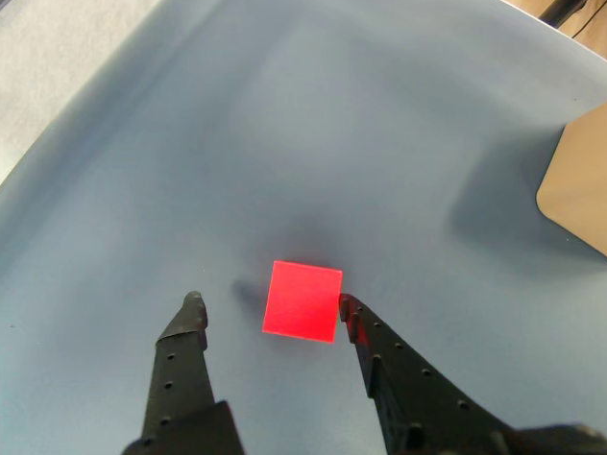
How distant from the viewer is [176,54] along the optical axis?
0.17 metres

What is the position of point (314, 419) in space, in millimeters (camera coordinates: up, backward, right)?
(-115, -142, 7)

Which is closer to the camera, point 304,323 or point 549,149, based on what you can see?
point 304,323

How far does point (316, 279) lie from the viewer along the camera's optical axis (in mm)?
128

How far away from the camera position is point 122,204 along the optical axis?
0.15 m

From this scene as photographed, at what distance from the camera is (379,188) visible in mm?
165

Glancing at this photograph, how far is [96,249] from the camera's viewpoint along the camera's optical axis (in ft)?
0.48

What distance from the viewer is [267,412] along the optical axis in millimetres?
142

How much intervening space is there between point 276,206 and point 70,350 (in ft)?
0.49

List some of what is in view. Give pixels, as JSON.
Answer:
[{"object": "red cube", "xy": [303, 299]}]

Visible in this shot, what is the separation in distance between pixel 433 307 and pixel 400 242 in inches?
1.82

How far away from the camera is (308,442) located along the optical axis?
141mm

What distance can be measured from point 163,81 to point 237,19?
0.07 meters

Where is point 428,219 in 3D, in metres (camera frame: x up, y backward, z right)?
(0.005, -0.164, 0.086)

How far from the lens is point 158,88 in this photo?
16.2 cm

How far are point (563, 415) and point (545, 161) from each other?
0.17 m
